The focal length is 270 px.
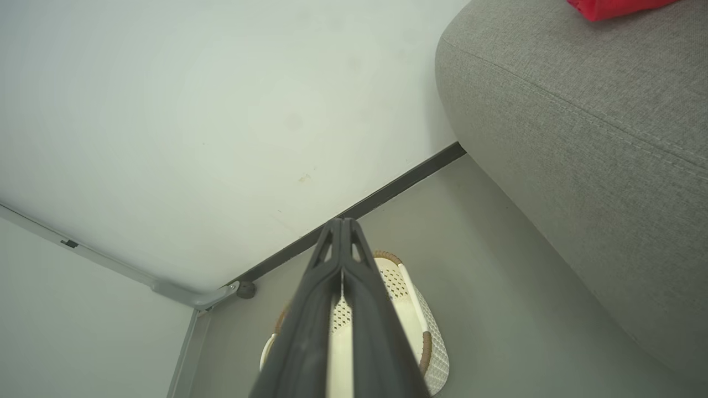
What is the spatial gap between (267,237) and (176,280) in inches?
15.32

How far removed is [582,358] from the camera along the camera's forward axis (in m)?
0.365

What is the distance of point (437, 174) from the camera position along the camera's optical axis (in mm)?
720

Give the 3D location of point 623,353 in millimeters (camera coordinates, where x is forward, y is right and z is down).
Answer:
(342, 355, 175)

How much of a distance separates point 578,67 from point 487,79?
113 mm

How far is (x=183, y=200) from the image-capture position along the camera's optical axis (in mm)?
718

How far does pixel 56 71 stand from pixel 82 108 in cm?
7.8

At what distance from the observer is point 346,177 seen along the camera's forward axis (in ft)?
2.364

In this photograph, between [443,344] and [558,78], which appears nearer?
[558,78]

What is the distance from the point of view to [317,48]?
512mm

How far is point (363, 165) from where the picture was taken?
0.701 m

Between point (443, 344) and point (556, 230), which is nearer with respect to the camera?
point (556, 230)

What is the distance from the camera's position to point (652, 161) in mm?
162

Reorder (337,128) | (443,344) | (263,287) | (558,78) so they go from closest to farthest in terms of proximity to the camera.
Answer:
1. (558,78)
2. (443,344)
3. (337,128)
4. (263,287)

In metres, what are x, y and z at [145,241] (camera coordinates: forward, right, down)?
(0.803, -0.621, 0.063)

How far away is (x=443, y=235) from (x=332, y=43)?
0.448 m

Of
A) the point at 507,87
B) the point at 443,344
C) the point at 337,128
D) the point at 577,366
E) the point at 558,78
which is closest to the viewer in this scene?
the point at 558,78

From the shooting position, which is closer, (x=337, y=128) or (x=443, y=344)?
(x=443, y=344)

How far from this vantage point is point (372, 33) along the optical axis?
0.503m

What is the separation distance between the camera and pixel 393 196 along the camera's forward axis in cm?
77.1

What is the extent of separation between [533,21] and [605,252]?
23.9 cm

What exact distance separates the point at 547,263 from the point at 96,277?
1.116 meters

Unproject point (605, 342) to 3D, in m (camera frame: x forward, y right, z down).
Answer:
(0.359, 0.345, 0.167)
